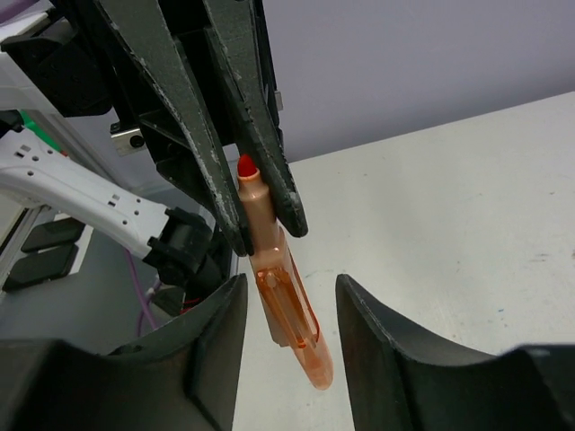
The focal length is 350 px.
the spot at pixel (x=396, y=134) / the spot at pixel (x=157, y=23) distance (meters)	0.655
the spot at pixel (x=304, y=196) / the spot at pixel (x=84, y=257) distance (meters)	0.451
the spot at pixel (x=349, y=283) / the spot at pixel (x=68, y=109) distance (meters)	0.243
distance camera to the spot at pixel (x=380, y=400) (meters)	0.068
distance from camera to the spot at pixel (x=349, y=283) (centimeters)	12.5
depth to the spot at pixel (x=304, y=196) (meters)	0.631
